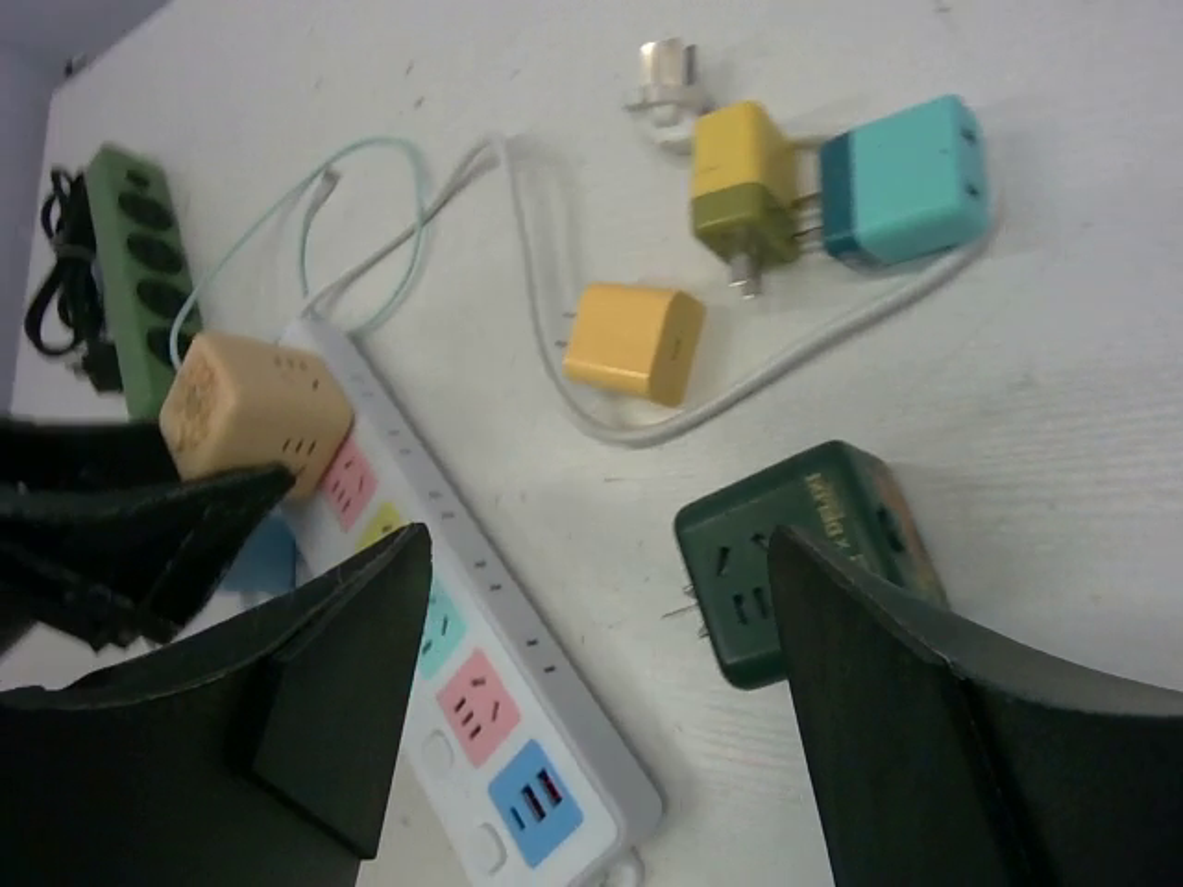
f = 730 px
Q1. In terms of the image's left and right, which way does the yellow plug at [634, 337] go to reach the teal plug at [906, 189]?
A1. Right

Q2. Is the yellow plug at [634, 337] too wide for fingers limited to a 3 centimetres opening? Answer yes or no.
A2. Yes

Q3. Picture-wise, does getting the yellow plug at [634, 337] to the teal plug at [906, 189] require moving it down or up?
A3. Up

